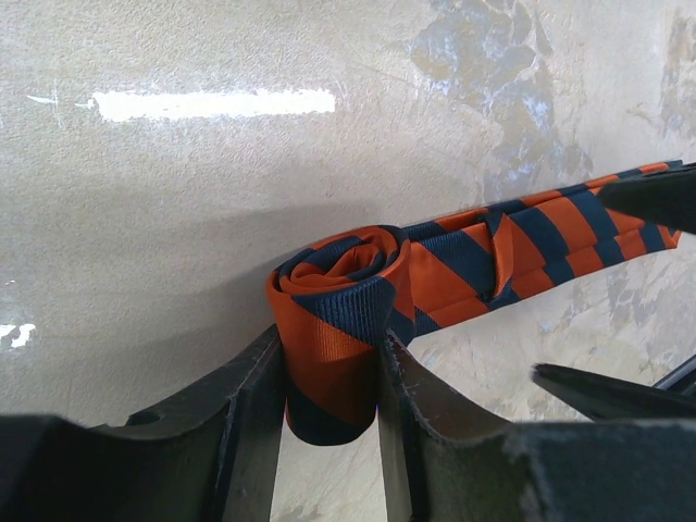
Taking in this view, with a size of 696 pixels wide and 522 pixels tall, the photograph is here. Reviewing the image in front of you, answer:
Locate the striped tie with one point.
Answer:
(479, 251)

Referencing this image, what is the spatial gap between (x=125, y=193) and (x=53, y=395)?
0.067 m

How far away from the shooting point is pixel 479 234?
201mm

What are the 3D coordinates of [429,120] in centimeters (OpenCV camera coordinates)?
(3.3, -6.5, 18.9)

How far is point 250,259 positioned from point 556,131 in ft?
0.620

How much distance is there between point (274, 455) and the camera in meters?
0.113

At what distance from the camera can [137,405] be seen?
14.4 cm

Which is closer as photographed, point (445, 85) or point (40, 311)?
point (40, 311)

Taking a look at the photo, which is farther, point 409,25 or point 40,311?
point 409,25

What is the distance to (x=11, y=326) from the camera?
0.121 metres

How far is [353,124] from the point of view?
170 millimetres

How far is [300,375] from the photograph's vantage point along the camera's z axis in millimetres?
121

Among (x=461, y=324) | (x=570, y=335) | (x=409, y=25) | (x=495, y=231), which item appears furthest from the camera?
(x=570, y=335)

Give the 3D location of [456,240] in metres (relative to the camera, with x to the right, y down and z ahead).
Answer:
(0.047, -0.011, 0.195)

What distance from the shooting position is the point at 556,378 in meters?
0.155

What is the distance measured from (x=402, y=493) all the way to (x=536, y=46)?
229mm

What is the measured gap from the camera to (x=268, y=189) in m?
0.155

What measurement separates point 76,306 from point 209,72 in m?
0.085
